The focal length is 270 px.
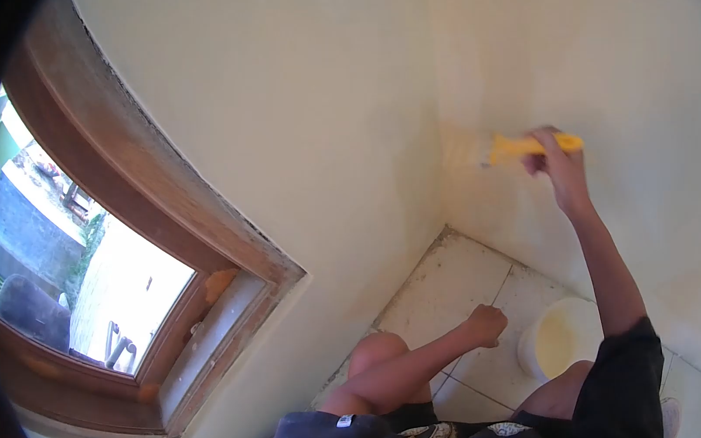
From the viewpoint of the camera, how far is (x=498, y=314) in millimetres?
396

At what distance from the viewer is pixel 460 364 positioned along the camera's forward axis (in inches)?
23.68

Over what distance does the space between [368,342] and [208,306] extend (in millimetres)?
268

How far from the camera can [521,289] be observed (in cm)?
65.5

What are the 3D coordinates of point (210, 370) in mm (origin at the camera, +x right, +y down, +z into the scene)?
(-228, 230, 329)

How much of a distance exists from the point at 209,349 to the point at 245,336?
65mm

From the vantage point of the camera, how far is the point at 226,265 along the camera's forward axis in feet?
1.186

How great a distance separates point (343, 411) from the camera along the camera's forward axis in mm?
292

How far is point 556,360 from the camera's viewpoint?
47.3cm

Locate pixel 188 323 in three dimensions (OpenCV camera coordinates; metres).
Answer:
(-0.260, 0.157, 0.342)

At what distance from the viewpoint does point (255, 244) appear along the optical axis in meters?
0.308

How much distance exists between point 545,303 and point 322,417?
2.294ft

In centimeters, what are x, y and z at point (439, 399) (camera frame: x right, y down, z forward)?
(22.5, 48.5, 57.1)

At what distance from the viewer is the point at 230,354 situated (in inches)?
13.82

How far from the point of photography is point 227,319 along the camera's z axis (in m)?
0.354
